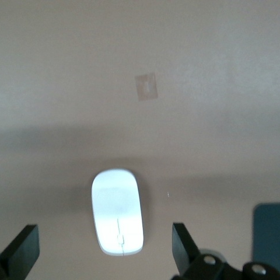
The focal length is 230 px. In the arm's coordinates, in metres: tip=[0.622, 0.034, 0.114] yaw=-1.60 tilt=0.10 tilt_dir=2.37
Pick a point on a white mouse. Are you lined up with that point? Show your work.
White mouse: pixel (117, 212)
Spot straight below the gripper: (118, 178)
Gap right in the picture ~ -0.002 m
Gap up in the picture ~ -0.042 m
Picture right, in the arm's axes = (cos(yaw), sin(yaw)) = (cos(-1.60), sin(-1.60)) = (-0.029, -1.000)
Picture up, in the arm's axes = (-sin(yaw), cos(yaw)) = (1.000, -0.029)
Move = gap right * picture right + gap up * picture up = -0.002 * (-0.029, -1.000) + (-0.042) * (1.000, -0.029) = (-0.042, 0.003) m
New position = tip + move = (0.622, 0.034) + (-0.042, 0.003) = (0.580, 0.037) m
Distance to move = sqrt((-0.042)**2 + 0.003**2) = 0.042 m
Lined up (within 0.02 m)? 0.042 >= 0.02, so no
